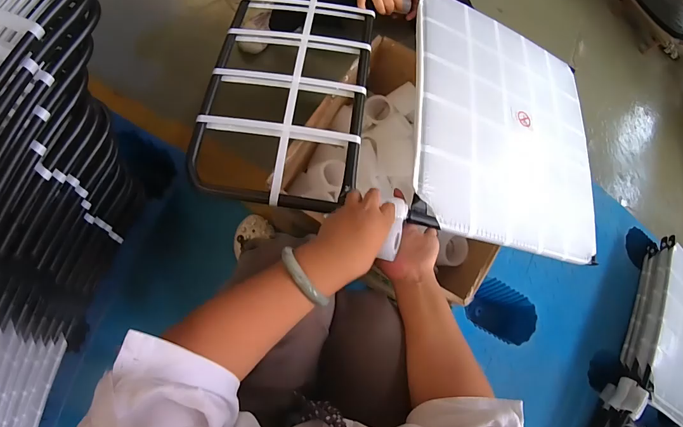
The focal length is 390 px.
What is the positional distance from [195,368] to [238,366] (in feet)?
0.19

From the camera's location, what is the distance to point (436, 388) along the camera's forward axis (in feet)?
1.34

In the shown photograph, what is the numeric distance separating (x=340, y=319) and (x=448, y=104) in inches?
16.30

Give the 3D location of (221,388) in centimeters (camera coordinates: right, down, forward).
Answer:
(-10.5, 15.2, 30.6)

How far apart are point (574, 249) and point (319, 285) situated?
1.847ft

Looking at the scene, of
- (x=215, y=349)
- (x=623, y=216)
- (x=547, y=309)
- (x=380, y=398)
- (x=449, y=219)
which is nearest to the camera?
(x=215, y=349)

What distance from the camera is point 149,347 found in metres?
0.26

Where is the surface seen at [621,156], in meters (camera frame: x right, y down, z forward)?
(1.118, -0.253, 1.261)

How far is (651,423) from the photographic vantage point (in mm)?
835

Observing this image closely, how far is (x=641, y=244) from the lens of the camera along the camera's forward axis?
3.218ft

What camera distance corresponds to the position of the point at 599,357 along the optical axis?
0.85m

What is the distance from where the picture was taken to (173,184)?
2.758 feet

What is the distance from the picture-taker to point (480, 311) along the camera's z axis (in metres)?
0.96

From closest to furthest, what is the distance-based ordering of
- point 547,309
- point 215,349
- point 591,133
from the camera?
point 215,349 → point 547,309 → point 591,133

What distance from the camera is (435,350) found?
1.445 ft

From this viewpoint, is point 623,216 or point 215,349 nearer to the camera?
point 215,349

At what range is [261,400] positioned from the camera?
40.0 centimetres

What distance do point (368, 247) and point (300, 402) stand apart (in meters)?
0.20

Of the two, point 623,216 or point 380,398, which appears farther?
point 623,216

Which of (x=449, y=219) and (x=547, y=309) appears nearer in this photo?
(x=449, y=219)

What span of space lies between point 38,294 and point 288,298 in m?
0.51

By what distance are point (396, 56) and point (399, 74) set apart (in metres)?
0.04

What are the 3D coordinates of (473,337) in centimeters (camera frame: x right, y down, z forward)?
(30.3, 27.9, 82.6)
